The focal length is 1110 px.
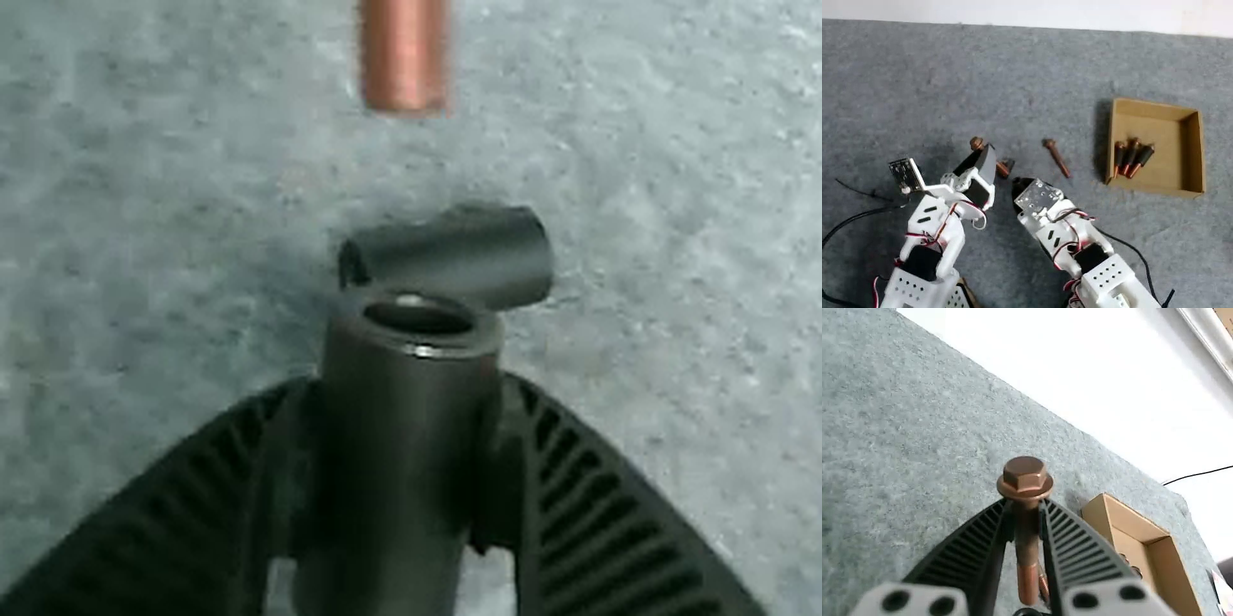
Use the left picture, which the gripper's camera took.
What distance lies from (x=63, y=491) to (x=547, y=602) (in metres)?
0.094

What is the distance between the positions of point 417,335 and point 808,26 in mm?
171

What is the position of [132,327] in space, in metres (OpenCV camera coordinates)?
(-0.044, 0.003, 0.180)

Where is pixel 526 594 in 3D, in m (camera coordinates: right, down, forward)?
(0.010, 0.024, 0.097)

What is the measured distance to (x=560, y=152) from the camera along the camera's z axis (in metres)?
0.221

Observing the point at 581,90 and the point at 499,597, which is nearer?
the point at 499,597

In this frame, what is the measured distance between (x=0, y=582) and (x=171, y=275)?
0.173 feet

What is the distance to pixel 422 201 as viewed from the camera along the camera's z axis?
20.6 centimetres

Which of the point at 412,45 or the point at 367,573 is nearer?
the point at 412,45

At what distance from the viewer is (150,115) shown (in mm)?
199

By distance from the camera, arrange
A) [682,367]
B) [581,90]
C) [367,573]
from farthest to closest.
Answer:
[581,90] > [682,367] > [367,573]

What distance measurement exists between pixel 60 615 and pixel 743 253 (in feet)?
0.535

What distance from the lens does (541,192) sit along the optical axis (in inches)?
8.44

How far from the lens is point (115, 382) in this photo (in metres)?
0.175

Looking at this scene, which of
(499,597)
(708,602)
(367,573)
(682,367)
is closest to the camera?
(708,602)

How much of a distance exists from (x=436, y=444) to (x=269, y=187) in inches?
3.52

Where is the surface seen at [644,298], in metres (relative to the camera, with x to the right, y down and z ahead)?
(0.044, -0.002, 0.208)

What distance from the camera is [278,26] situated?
217 millimetres

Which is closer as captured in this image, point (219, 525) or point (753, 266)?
point (219, 525)

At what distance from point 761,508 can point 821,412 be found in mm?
25

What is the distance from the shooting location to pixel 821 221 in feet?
0.752

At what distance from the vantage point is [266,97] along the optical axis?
0.208m

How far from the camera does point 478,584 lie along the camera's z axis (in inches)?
6.92
